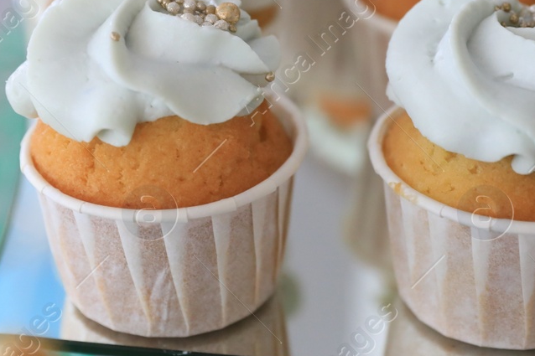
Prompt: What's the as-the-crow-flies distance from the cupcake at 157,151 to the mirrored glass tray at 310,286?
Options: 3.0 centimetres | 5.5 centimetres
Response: 5.5 centimetres

